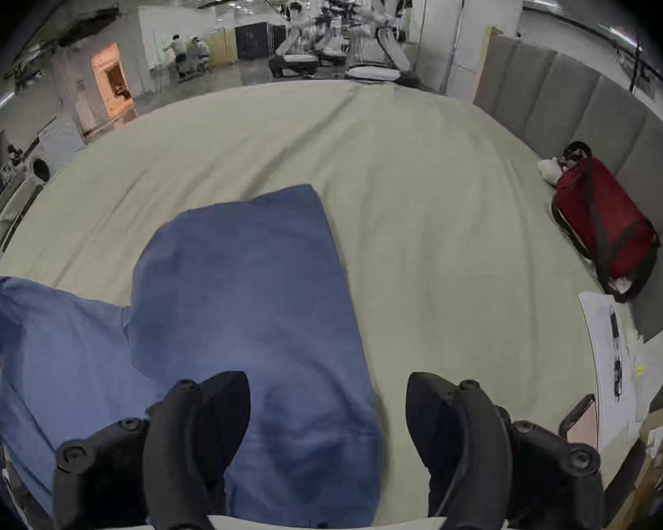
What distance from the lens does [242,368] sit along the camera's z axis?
0.125 meters

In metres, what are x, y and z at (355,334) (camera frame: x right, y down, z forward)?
(0.016, 0.045, 0.141)

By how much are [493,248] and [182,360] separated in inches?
11.39

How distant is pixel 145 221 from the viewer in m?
0.199

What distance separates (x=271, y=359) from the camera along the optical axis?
0.130 meters

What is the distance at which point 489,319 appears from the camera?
0.151 metres

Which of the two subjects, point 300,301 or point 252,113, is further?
point 252,113

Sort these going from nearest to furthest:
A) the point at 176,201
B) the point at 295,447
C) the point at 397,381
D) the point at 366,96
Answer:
the point at 295,447 < the point at 397,381 < the point at 176,201 < the point at 366,96

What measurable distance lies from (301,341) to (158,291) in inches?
4.89

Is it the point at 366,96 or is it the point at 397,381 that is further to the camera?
the point at 366,96

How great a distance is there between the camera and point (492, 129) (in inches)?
17.45

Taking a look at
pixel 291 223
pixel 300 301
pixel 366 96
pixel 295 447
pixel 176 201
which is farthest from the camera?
pixel 366 96

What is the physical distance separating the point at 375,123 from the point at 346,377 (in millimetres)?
396

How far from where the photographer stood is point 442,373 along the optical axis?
129 millimetres

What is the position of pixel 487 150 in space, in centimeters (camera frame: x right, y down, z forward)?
(30.6, -23.2, 33.8)

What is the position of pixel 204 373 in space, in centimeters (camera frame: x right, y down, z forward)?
(-8.4, 7.1, 12.1)

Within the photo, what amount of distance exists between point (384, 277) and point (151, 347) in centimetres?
18.5

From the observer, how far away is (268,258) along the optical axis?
0.169 m

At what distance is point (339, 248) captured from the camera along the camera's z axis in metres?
0.183

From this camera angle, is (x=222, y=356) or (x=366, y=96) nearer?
(x=222, y=356)

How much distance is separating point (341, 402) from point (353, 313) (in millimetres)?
59

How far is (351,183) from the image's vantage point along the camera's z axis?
0.764ft

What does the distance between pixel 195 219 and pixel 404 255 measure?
0.641 feet
